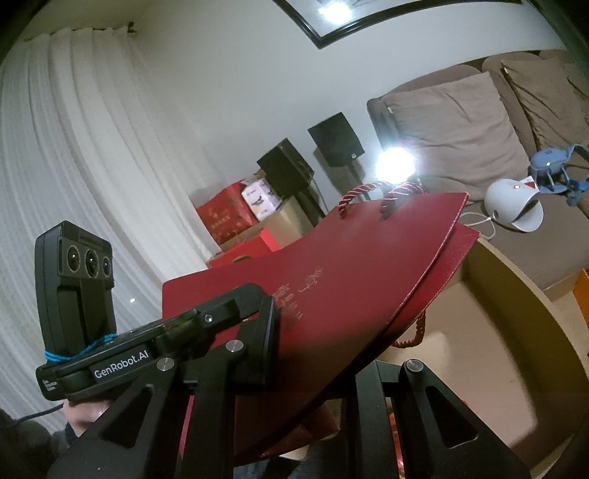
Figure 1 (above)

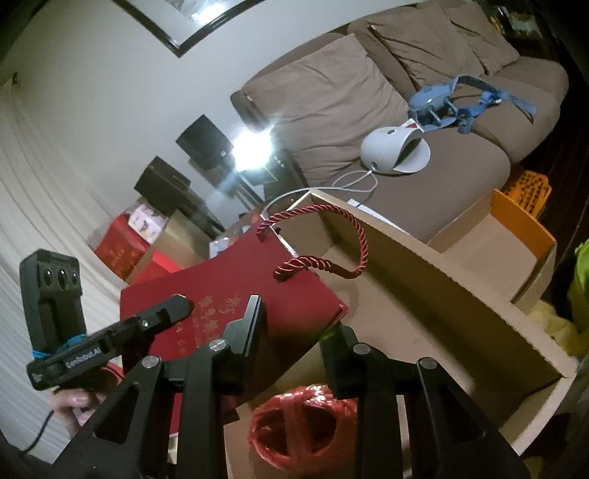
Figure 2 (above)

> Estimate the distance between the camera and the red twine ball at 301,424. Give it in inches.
5.4
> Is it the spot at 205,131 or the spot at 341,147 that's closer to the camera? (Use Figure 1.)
spot at 341,147
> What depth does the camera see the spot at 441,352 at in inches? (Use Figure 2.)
6.9
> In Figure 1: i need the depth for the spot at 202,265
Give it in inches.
37.3
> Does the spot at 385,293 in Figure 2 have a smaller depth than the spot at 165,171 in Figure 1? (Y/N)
Y
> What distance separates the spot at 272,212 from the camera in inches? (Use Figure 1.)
40.5
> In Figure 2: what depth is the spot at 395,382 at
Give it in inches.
2.4
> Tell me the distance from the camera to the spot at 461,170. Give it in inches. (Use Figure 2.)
17.4
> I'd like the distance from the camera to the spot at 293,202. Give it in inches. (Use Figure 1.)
43.6
